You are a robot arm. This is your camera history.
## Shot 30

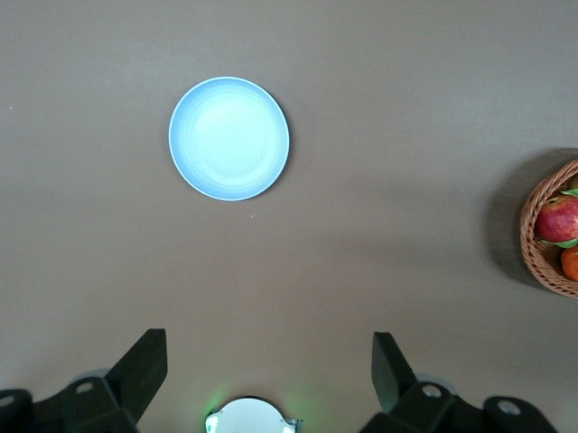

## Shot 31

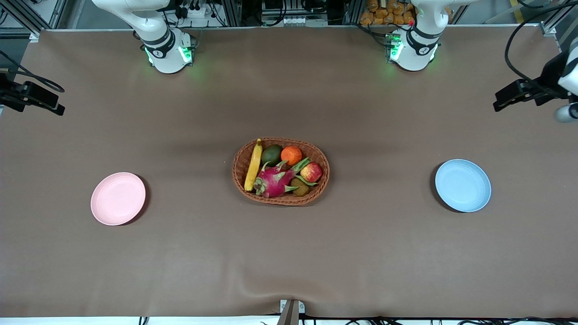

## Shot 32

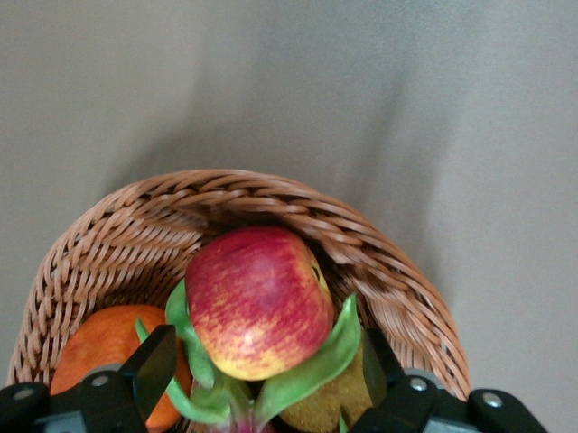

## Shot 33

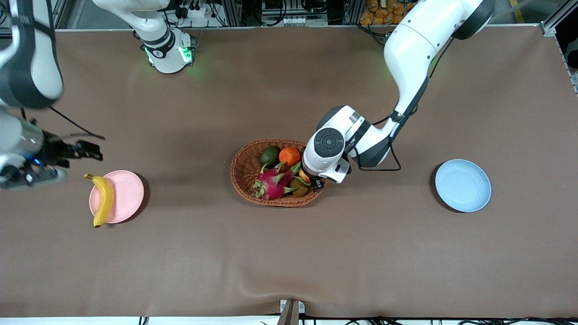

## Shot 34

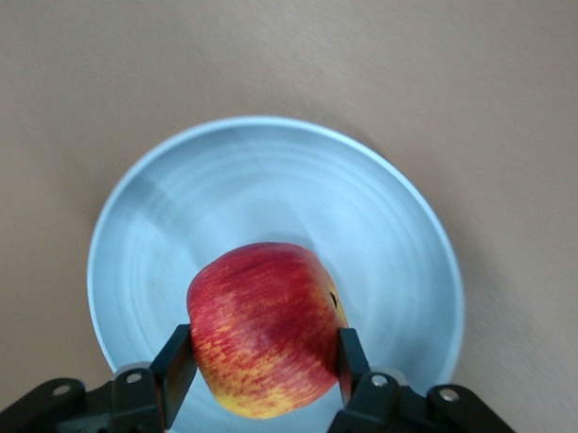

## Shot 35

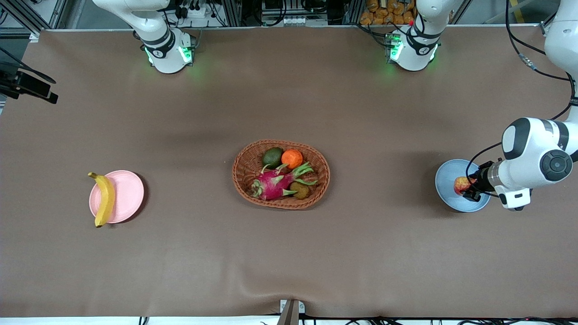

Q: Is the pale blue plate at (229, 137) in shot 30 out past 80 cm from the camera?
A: No
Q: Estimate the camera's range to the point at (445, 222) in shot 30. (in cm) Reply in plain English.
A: In camera coordinates, the point at (445, 222) in shot 30 has a depth of 62.0 cm.
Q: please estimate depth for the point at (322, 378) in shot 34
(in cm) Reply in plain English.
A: Along the camera's viewing axis, the point at (322, 378) in shot 34 is 14.0 cm out.
